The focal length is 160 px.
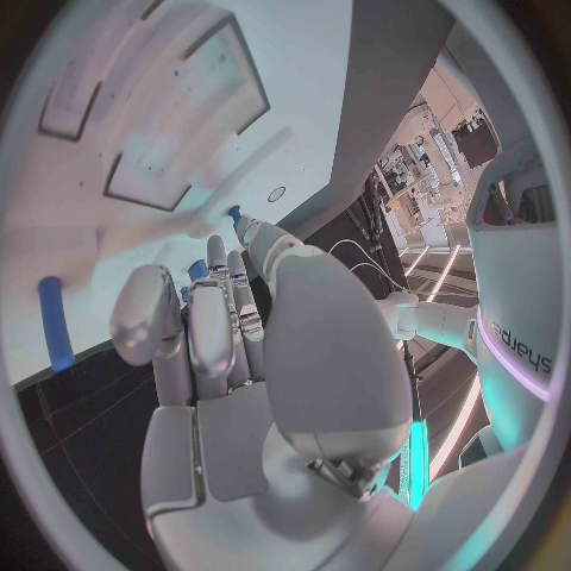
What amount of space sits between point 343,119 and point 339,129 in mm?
11

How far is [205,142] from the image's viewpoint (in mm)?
59

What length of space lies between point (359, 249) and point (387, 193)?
9.483 feet

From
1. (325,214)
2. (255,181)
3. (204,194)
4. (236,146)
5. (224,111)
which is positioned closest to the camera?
(224,111)

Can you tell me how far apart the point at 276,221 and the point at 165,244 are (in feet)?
0.57

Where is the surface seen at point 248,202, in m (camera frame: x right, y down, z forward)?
(-0.031, -0.064, 0.148)

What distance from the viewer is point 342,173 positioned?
0.24 m

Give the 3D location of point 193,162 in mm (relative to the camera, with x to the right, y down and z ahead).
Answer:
(-43, -49, 65)

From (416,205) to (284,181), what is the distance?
13.053ft

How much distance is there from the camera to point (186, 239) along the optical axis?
136 millimetres

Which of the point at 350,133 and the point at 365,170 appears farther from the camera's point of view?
the point at 365,170

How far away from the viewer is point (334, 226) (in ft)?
2.16

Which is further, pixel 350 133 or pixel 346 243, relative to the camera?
pixel 346 243

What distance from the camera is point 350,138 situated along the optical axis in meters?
0.15

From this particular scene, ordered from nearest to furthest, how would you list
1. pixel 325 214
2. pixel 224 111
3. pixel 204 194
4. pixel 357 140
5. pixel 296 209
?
pixel 224 111, pixel 204 194, pixel 357 140, pixel 296 209, pixel 325 214

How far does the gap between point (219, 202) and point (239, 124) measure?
0.07m

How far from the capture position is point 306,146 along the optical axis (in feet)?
0.42

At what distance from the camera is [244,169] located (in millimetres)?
107

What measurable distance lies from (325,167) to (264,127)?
130mm

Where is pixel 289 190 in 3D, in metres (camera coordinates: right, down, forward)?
(0.013, -0.093, 0.186)

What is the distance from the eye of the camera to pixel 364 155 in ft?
0.71

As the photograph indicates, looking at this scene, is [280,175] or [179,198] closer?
[179,198]

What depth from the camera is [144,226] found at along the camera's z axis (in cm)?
8.6
